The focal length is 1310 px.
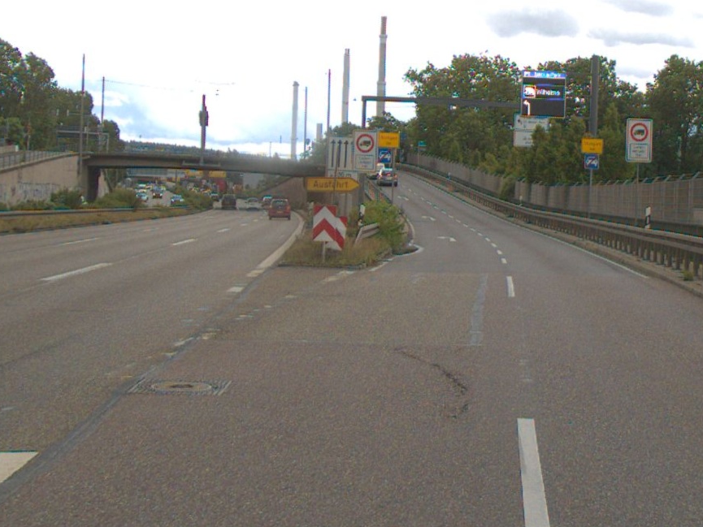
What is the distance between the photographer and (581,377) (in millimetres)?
11491

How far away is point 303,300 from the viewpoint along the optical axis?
19881mm

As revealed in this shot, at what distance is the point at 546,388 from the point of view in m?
10.6

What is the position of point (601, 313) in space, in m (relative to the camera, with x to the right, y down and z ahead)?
(3.53, 0.68, 18.43)

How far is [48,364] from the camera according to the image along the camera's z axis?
40.1ft

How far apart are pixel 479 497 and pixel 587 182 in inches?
2360

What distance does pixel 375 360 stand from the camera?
1246 cm

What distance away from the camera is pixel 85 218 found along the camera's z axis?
69.3m

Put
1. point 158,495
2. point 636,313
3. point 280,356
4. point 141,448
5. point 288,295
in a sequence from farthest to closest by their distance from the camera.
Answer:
point 288,295, point 636,313, point 280,356, point 141,448, point 158,495

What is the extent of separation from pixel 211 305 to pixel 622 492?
12577 millimetres

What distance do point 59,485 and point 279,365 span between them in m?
5.09

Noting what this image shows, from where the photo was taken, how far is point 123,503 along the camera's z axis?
21.8ft

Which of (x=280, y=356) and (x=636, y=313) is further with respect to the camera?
(x=636, y=313)

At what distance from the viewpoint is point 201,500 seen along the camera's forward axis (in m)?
6.75

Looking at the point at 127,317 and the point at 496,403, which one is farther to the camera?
the point at 127,317

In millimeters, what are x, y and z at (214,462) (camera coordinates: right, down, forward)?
(-775, 1080, 7664)

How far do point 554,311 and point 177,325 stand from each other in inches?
224

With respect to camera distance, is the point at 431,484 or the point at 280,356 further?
the point at 280,356

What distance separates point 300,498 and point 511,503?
108 centimetres

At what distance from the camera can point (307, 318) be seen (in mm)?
16933

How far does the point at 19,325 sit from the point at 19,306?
8.96 ft

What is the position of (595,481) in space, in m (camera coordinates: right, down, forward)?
(1.35, 1.15, 7.24)

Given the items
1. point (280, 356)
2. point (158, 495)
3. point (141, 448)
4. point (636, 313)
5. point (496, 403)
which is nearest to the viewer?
point (158, 495)
